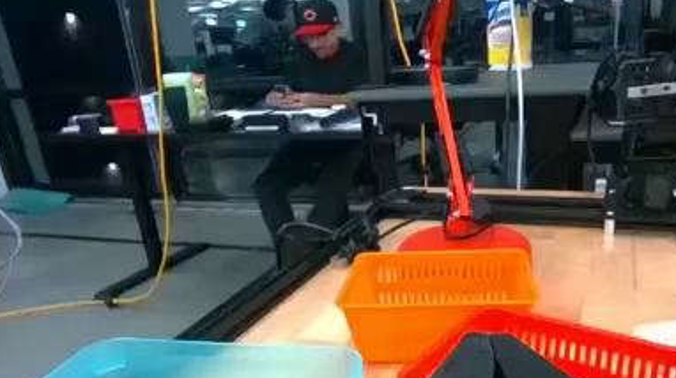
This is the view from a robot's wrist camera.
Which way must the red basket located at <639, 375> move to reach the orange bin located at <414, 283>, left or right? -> left
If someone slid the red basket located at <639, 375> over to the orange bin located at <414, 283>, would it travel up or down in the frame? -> up
